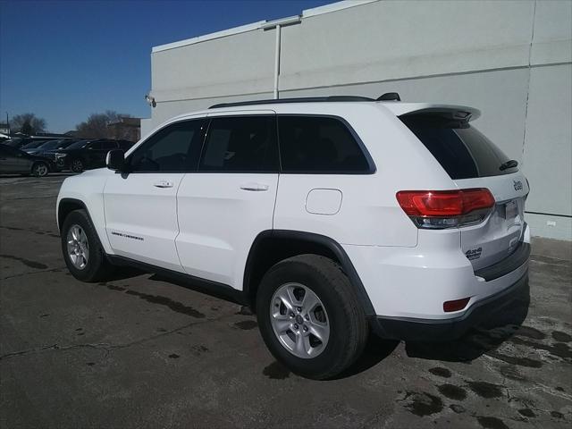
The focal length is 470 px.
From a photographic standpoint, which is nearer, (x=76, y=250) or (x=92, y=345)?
(x=92, y=345)

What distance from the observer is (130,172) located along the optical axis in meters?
4.60

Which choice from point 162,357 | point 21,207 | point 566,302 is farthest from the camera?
point 21,207

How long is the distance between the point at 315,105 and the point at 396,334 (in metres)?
1.66

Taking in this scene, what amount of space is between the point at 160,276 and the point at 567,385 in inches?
166

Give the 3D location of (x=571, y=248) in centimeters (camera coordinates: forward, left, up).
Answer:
(758, -464, -54)

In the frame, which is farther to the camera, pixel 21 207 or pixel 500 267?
pixel 21 207

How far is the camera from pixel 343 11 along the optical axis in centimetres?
1091

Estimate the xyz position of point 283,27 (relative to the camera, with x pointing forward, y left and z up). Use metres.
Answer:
(12.47, 0.06, 5.00)

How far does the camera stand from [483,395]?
10.2 feet

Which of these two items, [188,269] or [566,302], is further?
[566,302]

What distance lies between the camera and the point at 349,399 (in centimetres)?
299

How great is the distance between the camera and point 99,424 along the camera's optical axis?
8.82 ft

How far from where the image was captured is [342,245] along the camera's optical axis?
9.53ft

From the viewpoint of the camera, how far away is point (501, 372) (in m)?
3.44

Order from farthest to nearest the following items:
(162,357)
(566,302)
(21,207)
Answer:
(21,207)
(566,302)
(162,357)

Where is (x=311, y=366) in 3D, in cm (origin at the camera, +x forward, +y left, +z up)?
(315, -17, -103)

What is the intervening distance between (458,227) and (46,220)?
9251mm

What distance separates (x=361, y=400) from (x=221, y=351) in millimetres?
1212

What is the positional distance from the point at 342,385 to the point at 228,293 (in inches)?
45.4

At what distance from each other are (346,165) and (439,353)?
1.78 m

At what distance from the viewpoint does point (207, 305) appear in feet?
15.4

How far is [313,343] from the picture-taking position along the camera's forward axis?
10.6 feet
